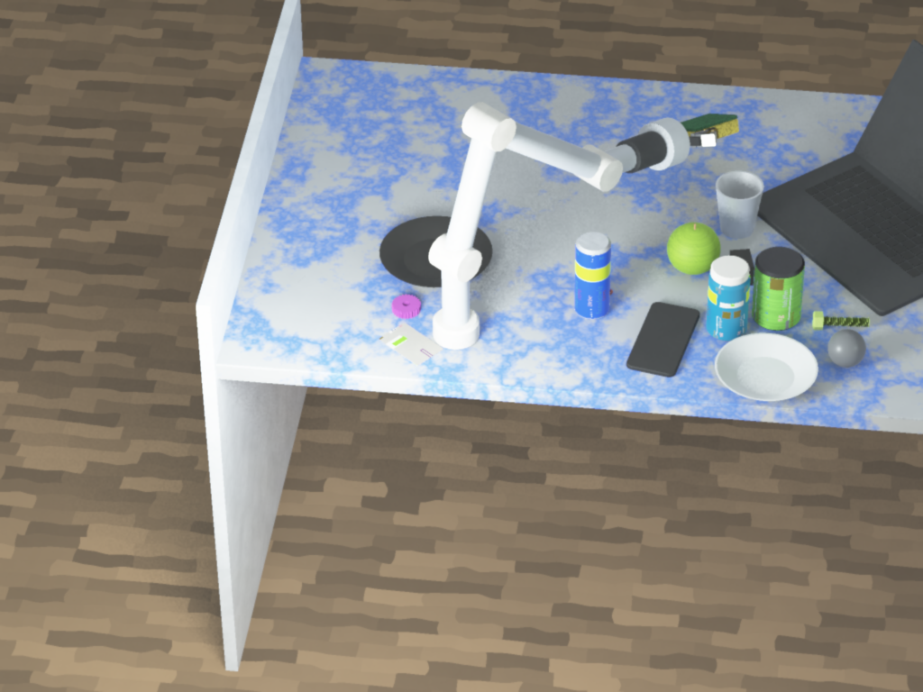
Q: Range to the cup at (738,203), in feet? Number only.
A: 16.3
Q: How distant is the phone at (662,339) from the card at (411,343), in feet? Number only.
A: 1.2
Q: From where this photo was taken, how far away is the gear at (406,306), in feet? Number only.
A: 16.1
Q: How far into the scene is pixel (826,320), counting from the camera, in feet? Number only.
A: 16.0
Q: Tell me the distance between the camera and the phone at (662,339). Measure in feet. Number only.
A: 15.9
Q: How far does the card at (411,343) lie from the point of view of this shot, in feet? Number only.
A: 15.9
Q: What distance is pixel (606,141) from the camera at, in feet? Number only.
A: 17.2
